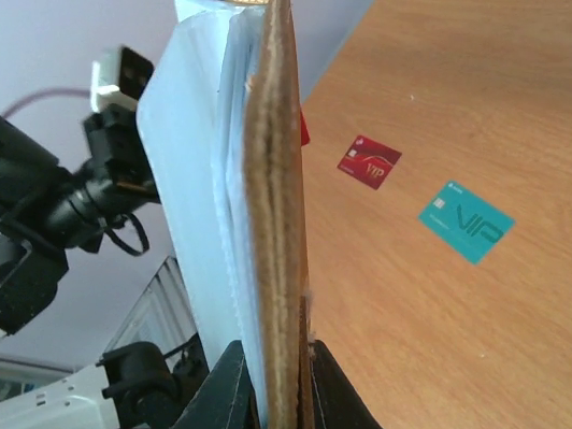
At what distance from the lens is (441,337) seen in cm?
38.8

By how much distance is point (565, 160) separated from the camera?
0.376 m

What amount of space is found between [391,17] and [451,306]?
43.9cm

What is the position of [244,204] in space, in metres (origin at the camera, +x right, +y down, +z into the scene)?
(-0.006, -0.001, 0.064)

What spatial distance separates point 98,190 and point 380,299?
0.295 metres

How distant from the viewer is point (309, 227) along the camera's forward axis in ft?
1.853

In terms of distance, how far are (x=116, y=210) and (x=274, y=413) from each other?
1.002 feet

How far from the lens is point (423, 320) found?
0.406m

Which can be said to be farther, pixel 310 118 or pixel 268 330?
pixel 310 118

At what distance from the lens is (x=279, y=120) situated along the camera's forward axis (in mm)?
64

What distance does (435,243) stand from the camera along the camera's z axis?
429mm

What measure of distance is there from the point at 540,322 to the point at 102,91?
0.391 metres

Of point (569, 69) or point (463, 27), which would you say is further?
point (463, 27)

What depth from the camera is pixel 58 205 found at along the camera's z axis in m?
0.339

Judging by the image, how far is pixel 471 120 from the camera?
1.502 feet

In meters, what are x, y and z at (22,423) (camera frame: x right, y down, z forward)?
(-0.262, 0.207, 0.408)

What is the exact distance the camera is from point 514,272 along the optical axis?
0.367 metres

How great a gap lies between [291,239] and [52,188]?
0.335 m

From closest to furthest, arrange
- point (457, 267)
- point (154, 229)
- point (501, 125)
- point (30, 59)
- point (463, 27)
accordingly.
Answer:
point (457, 267) < point (501, 125) < point (463, 27) < point (30, 59) < point (154, 229)

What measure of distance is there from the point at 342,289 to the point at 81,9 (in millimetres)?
503

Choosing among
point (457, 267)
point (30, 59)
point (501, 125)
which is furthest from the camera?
point (30, 59)

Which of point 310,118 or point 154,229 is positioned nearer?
point 310,118

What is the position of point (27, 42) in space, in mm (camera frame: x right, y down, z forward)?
(-343, -228, 543)
